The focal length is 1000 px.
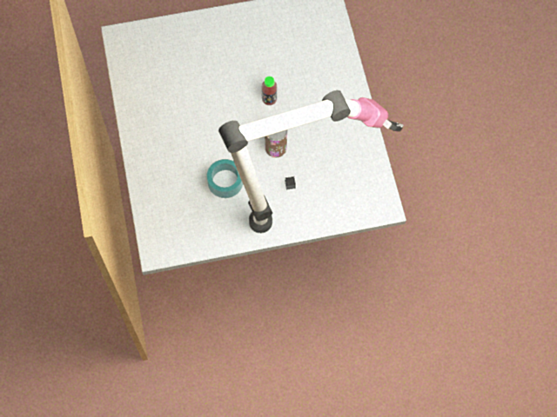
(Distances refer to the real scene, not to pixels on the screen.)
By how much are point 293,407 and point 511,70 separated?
1.670 m

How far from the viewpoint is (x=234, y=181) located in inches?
116.45

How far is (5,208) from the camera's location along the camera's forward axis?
12.751ft

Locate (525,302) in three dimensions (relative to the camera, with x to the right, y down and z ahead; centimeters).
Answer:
(92.5, 35.4, 375.4)

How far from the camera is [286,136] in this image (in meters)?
2.903

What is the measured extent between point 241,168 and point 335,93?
29.7 cm

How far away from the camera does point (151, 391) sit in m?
3.613

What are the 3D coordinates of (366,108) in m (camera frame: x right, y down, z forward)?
(0.219, -0.250, 2.485)

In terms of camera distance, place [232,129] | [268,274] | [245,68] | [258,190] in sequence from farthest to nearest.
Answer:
[268,274]
[245,68]
[258,190]
[232,129]

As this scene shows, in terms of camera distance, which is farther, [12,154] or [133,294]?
[12,154]

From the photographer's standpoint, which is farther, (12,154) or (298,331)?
(12,154)

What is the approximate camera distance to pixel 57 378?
3629 mm

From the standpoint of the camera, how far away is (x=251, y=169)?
251.3cm

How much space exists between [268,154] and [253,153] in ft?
0.153

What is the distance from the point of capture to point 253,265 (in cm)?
380.4

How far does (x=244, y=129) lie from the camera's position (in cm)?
232.9

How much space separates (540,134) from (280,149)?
59.73 inches

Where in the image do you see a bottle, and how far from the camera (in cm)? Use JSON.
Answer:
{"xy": [269, 91], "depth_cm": 298.3}
